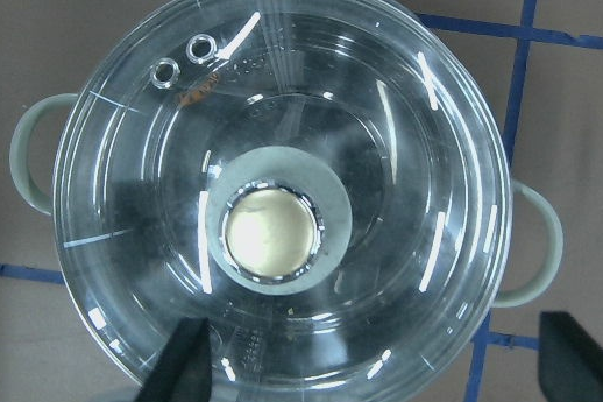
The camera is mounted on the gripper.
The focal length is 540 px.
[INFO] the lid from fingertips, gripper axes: left by 33 mm; up by 33 mm; forward by 71 mm
